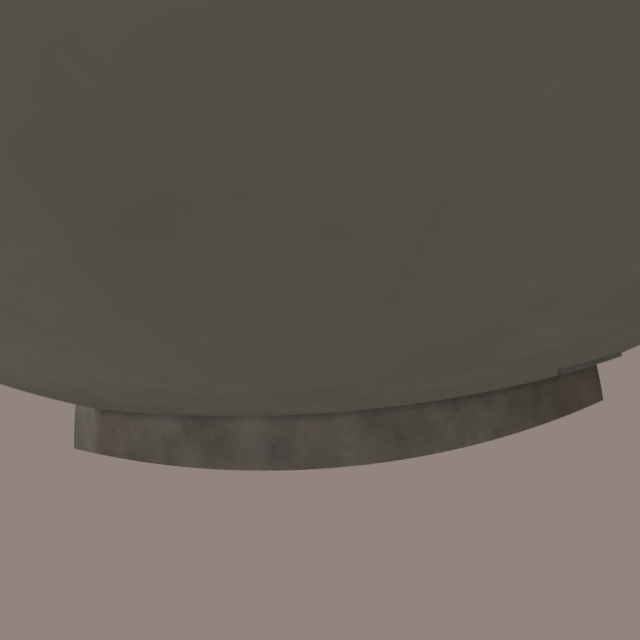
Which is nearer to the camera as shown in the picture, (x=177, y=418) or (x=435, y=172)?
(x=435, y=172)

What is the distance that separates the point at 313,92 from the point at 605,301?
43.3 cm

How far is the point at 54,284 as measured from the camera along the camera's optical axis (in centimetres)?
14.5

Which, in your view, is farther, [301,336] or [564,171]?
[301,336]

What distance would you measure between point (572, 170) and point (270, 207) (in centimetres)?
14.8

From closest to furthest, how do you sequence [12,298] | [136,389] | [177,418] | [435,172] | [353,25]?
1. [353,25]
2. [435,172]
3. [12,298]
4. [136,389]
5. [177,418]

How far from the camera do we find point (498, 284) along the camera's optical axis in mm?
199

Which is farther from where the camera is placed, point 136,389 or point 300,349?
point 136,389

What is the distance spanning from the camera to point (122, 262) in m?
0.139

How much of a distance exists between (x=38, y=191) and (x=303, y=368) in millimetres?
382

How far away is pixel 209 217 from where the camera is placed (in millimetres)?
119

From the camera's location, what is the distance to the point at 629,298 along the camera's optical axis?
24.8 centimetres

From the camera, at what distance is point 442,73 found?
0.197 ft

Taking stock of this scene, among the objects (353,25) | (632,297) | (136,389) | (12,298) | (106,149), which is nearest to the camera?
(353,25)

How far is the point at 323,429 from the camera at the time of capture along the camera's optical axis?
153.1cm

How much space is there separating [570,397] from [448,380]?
1814 mm

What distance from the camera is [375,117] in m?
0.078

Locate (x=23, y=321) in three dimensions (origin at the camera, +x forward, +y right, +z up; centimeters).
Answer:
(19.1, -31.9, -0.2)

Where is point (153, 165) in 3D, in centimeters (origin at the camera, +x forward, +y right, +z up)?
(8.6, -6.3, 5.9)

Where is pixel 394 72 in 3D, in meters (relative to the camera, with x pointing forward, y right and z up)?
(0.062, 0.022, 0.075)

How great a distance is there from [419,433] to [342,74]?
172.4cm

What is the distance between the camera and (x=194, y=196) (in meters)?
0.105

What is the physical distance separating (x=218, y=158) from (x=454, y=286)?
0.181m
